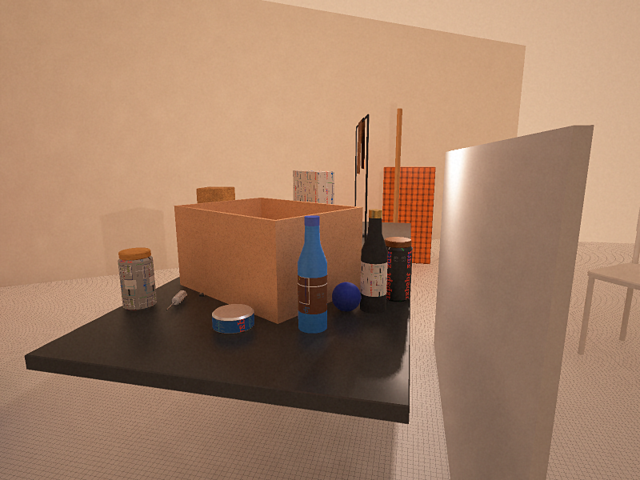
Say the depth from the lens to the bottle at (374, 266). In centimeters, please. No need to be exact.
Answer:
Roughly 85 centimeters.
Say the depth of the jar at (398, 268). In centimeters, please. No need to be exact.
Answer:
Roughly 92 centimeters.
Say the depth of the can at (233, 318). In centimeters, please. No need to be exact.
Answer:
Roughly 76 centimeters.
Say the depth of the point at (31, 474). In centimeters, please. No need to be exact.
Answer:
Roughly 130 centimeters.
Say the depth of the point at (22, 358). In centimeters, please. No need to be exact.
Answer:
Roughly 206 centimeters.
